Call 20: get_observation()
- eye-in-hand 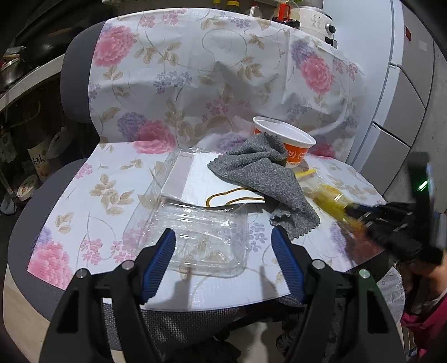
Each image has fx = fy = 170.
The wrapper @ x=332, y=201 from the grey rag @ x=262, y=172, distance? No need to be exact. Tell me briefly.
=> Best guess: 5 inches.
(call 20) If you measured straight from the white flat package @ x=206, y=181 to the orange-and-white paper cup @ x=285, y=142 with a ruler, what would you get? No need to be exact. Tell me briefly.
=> 6 inches or so.
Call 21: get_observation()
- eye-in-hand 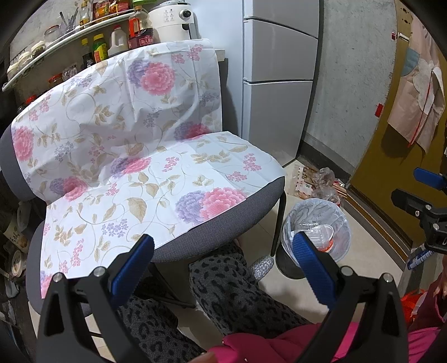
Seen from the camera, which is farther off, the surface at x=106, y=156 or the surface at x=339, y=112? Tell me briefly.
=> That would be the surface at x=339, y=112.
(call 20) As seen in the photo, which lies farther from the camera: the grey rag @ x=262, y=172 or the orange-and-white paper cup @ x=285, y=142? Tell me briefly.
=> The orange-and-white paper cup sits farther back.
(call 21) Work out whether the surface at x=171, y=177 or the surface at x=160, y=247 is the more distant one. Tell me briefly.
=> It would be the surface at x=171, y=177.
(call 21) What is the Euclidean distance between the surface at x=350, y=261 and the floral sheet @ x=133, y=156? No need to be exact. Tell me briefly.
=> I'd say 43 inches.
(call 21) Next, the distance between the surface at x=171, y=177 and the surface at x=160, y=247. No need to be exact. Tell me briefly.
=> The distance is about 8 inches.
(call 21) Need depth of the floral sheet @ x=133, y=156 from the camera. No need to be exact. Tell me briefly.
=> 20 inches, roughly.
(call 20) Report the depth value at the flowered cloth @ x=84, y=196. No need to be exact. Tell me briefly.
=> Close to 9 inches.
